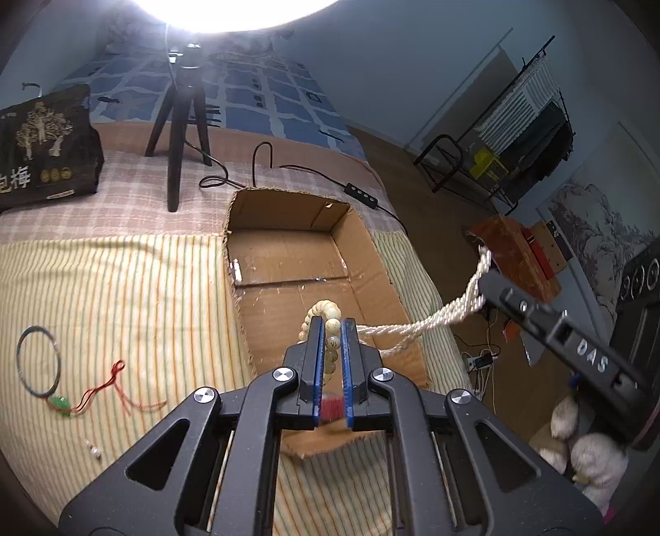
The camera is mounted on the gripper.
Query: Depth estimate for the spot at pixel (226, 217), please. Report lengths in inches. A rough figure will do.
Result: About 9 in.
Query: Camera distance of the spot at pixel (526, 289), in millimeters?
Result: About 1177 mm.
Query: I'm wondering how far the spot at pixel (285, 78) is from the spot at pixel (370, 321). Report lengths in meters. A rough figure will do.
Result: About 0.97 m.
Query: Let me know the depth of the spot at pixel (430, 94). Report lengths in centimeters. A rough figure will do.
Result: About 153 cm.
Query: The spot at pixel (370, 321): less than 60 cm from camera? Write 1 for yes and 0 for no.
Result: 1
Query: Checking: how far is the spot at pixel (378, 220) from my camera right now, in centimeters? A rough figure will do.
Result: About 47 cm.
